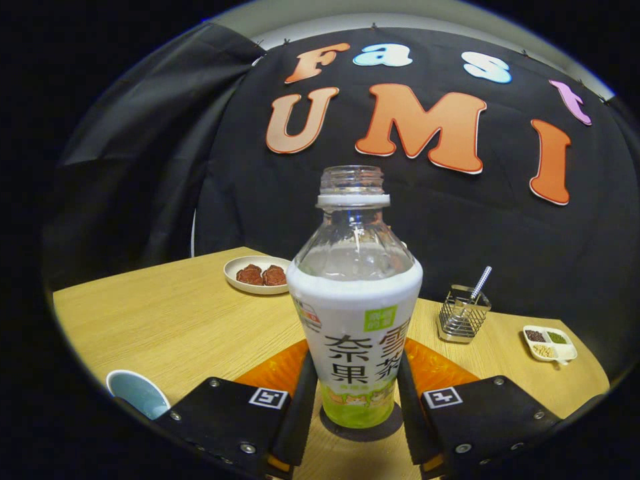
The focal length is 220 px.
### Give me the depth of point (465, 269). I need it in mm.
That's 433 millimetres.

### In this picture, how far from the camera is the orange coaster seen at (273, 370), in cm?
Somewhere near 9.5 centimetres.

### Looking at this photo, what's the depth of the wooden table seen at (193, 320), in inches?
I'd estimate 12.0 inches.

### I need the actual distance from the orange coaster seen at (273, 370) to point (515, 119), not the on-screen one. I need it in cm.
Around 71.3 centimetres.

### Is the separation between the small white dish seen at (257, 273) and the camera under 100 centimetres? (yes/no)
yes

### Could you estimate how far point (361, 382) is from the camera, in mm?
I'd say 88 millimetres.

